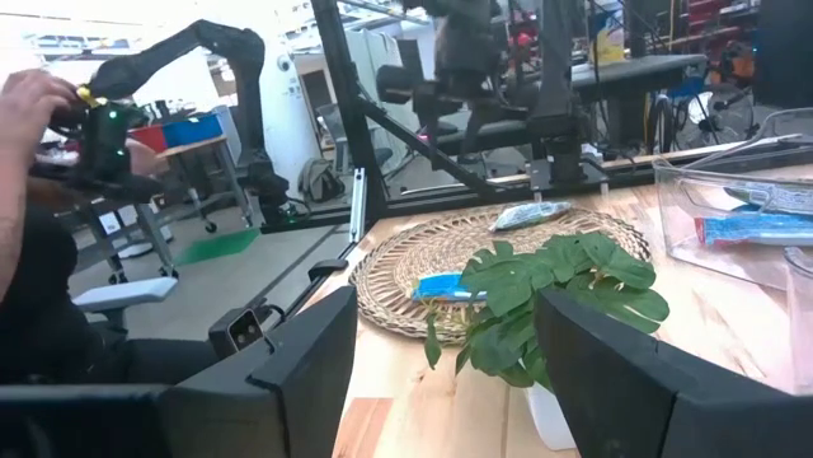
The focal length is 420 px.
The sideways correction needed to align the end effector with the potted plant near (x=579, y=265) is 8.7 centimeters right.
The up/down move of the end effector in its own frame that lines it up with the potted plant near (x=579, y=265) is 4.5 centimeters down.
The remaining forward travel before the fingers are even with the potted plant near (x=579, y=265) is 11.9 centimeters.
